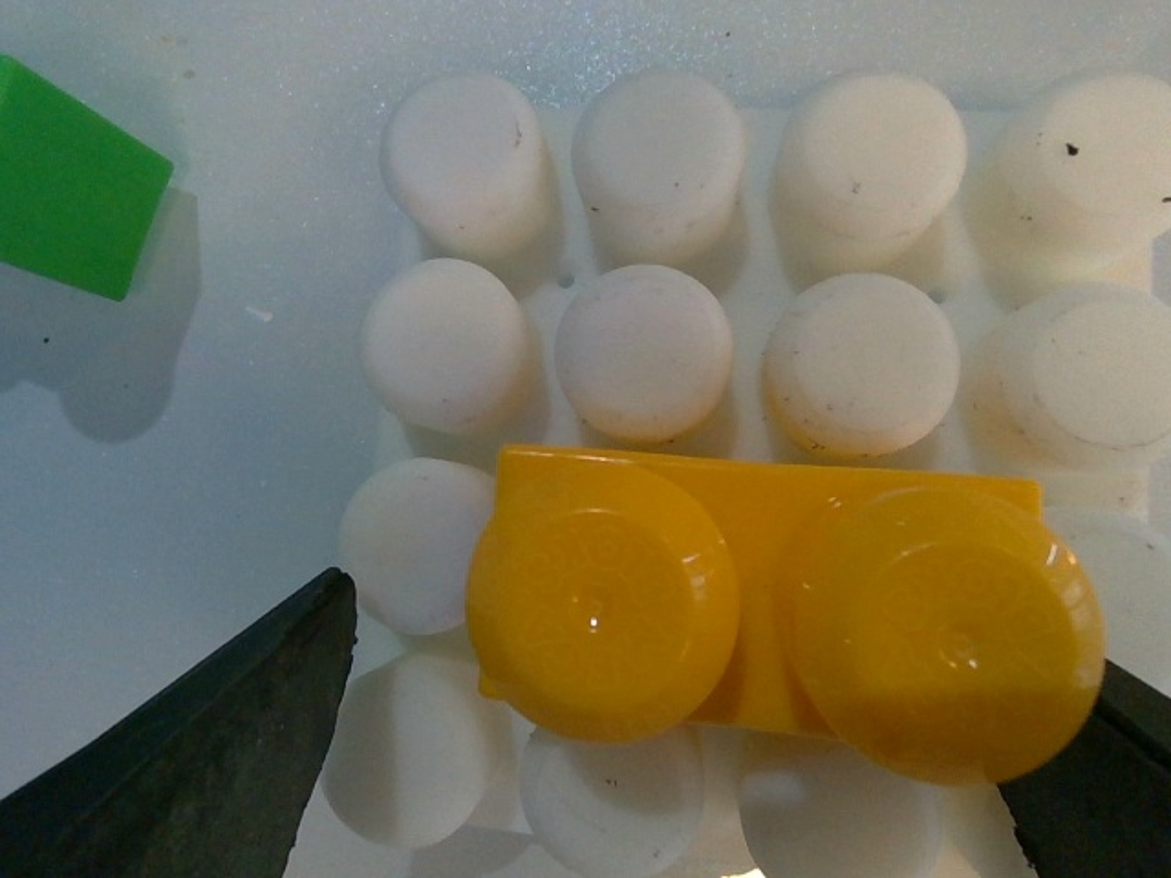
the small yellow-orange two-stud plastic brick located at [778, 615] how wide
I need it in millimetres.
approx. 29mm
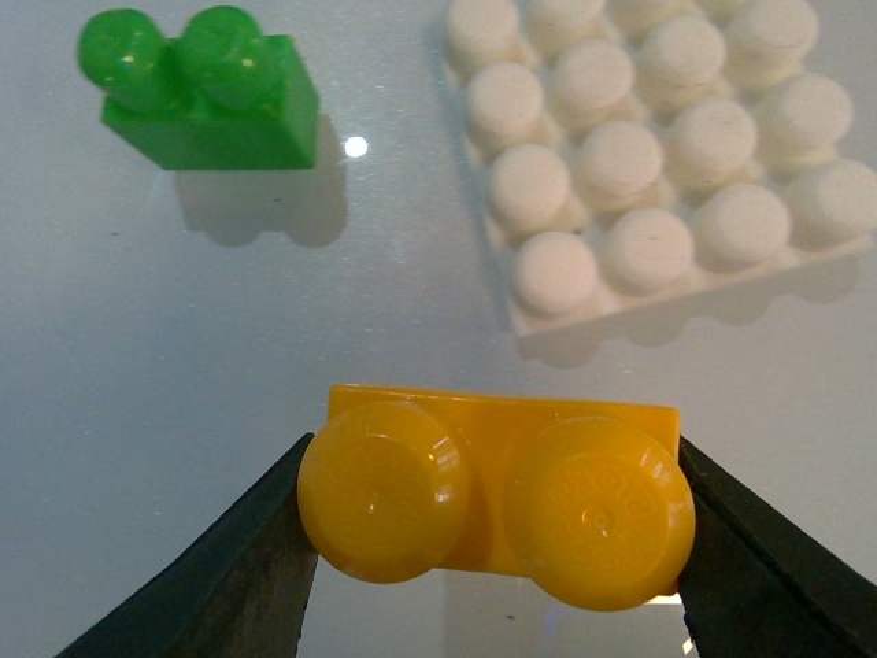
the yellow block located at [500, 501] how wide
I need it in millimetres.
approx. 28mm
